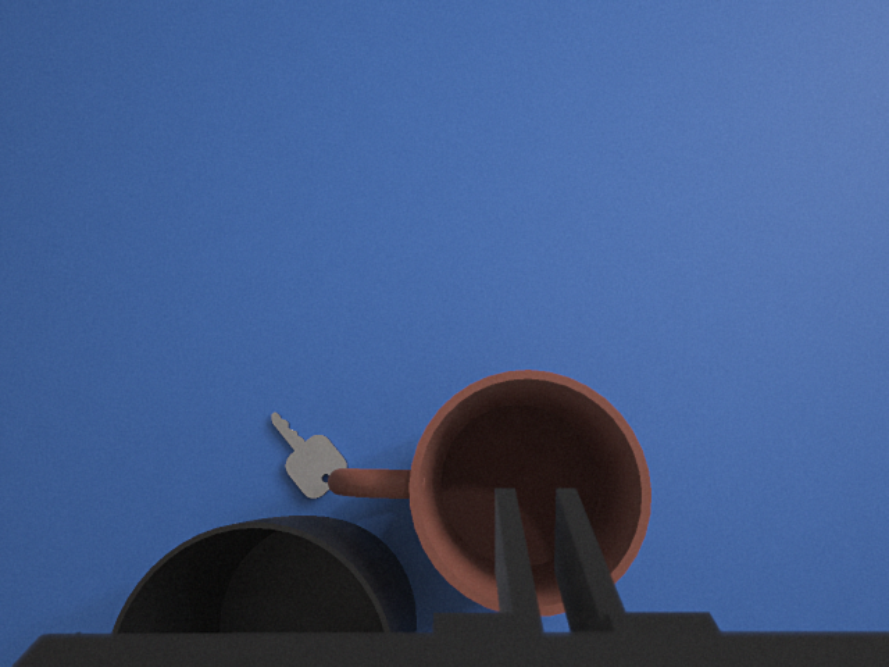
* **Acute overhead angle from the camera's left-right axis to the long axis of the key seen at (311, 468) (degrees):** 49
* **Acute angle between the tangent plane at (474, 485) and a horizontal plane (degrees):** 0
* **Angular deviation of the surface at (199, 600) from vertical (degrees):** 4
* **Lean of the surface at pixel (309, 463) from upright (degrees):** 90
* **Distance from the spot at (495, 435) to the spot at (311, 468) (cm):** 9
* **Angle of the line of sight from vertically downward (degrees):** 12
